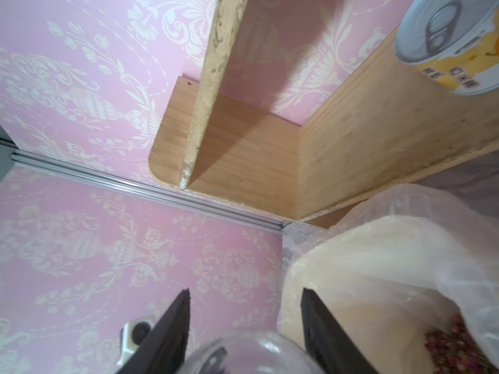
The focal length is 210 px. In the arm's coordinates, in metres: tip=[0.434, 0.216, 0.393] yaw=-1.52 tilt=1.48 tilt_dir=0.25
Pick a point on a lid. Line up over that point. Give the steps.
Lid: pixel (438, 21)
Going straight down, the gripper lands at: (481, 352)
Gap right in the image ≈ 0.137 m, after correcting for the viewing angle (in raw pixels, the point is left of the landing spot)
Gap up in the image ≈ 0.152 m
Image right, in the arm's axes = (cos(yaw), sin(yaw)) = (cos(-1.52), sin(-1.52)) = (0.051, -0.999)
Image up, in the arm's axes = (-sin(yaw), cos(yaw)) = (0.999, 0.051)
Move = gap right × image right + gap up × image up = 0.137 × (0.051, -0.999) + 0.152 × (0.999, 0.051) = (0.159, -0.129) m
Target = tip + move = (0.434, 0.216) + (0.159, -0.129) = (0.593, 0.087) m
Distance to move = √(0.159² + (-0.129)²) = 0.205 m
Lined up before moving (within 0.02 m)? 0.205 ≥ 0.02, so no
